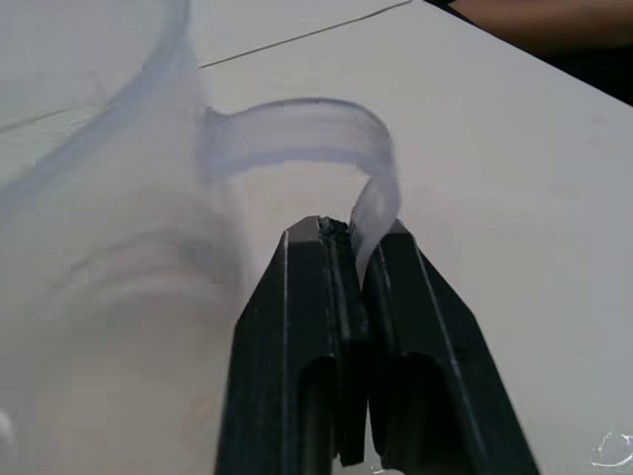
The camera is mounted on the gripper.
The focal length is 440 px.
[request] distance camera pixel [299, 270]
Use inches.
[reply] 2.7
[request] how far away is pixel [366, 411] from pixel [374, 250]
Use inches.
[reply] 1.0
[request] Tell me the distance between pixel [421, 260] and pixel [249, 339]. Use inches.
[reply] 1.1
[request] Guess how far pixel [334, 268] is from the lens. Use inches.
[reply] 2.7
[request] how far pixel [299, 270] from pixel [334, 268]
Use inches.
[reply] 0.2
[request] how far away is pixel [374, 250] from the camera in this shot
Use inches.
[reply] 2.8
